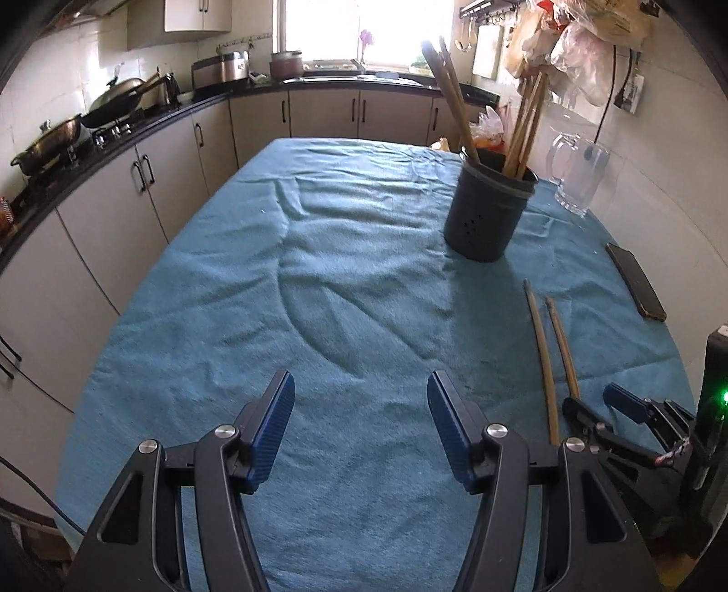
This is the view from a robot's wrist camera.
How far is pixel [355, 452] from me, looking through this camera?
15.0 centimetres

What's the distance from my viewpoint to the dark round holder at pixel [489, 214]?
23.4 centimetres

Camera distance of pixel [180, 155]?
89.1 centimetres

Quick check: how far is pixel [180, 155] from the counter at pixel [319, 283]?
116.6 centimetres

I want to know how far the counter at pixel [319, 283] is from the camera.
23.8 centimetres

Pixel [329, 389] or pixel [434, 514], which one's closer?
Pixel [434, 514]

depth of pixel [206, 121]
99.5 centimetres

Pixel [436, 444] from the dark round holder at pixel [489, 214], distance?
20.2 centimetres

